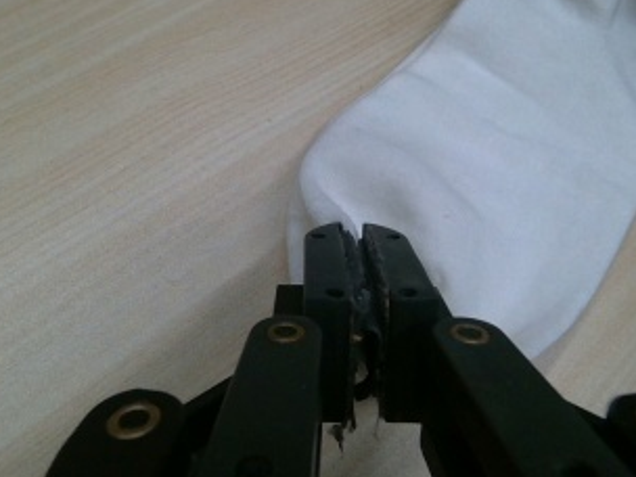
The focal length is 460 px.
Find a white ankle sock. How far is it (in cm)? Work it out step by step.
Location: (494, 153)
Edges: (387, 80), (628, 223)
Span in the image = sqrt((628 - 387)^2 + (223 - 80)^2) = 280 px
True span ≈ 8.6 cm
Distance from the camera = focal length * true span / span in the image = 460 * 8.6 / 280 = 14.1 cm
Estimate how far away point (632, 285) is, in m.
0.137
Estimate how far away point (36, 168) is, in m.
0.123
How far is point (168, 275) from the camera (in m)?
0.117
